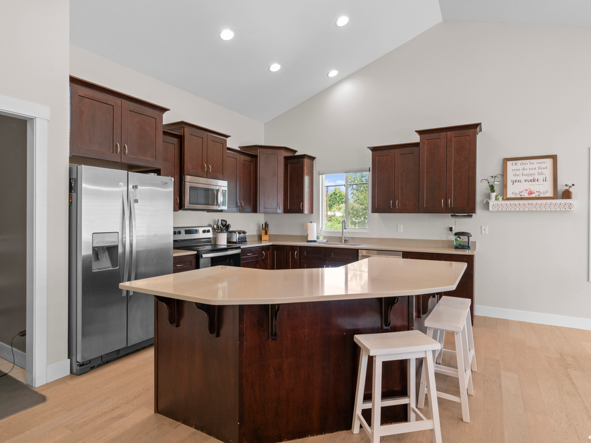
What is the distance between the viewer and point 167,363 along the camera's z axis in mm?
2180

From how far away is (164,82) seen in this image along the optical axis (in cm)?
443

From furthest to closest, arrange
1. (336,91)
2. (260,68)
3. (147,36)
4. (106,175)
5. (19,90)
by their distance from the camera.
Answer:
(336,91) > (260,68) > (147,36) > (106,175) > (19,90)

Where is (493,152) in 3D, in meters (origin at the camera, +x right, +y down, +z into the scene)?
(2.56, -0.90, 4.39)

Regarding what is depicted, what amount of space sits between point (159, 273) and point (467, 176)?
369 centimetres

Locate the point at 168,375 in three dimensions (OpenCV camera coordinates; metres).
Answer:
(-0.80, 0.97, 2.17)

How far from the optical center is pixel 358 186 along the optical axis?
543 cm

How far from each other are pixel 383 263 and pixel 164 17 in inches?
126

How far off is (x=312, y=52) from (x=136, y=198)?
304 centimetres

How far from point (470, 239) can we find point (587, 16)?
2763mm

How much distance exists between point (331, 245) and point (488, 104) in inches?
110

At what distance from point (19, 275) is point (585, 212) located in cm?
581

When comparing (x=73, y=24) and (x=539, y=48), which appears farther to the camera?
(x=539, y=48)

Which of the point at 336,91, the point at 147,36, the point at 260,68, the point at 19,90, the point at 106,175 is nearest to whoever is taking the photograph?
the point at 19,90

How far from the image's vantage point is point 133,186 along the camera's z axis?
10.3 ft

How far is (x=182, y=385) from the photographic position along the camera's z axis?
6.89 feet

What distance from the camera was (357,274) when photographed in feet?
7.54

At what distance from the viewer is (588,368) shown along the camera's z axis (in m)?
2.87

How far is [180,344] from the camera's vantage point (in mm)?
2099

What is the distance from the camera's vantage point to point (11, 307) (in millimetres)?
3083

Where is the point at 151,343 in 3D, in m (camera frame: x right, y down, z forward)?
(-1.43, 1.21, 3.43)

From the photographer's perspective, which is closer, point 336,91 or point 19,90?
point 19,90
